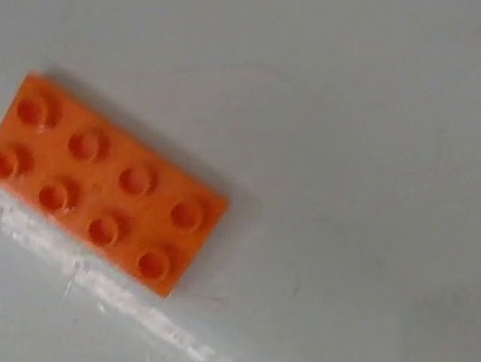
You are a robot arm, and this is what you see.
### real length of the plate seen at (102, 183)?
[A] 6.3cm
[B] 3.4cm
[A]

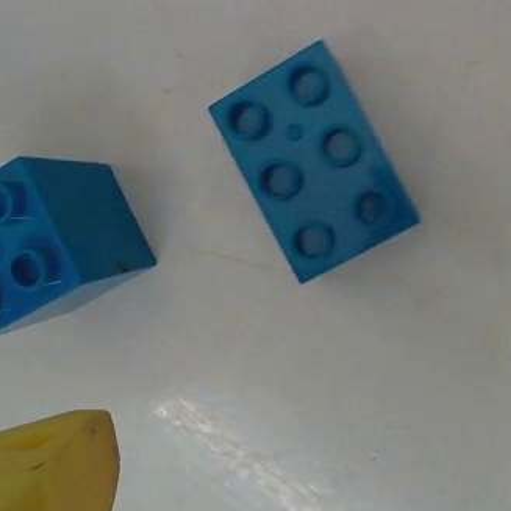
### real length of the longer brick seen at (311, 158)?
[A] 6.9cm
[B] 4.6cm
[B]

